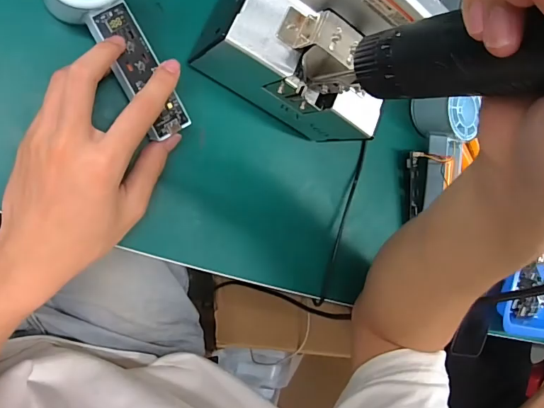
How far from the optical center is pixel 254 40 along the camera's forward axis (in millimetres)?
252

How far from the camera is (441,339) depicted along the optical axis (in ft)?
1.002

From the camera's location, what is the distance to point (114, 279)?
42.0cm

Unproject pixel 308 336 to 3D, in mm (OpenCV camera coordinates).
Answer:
(83, 268, 869)

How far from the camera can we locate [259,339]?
0.831 metres

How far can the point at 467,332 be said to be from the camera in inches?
18.57

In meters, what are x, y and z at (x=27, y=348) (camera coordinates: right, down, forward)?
(-0.249, 0.158, 0.388)

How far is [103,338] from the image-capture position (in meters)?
0.431

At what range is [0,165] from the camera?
0.252 meters

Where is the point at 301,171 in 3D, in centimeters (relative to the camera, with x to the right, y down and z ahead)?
(2.5, -2.7, 36.8)

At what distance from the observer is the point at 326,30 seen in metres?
0.248

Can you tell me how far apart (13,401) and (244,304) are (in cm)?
55.5

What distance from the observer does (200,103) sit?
1.065ft
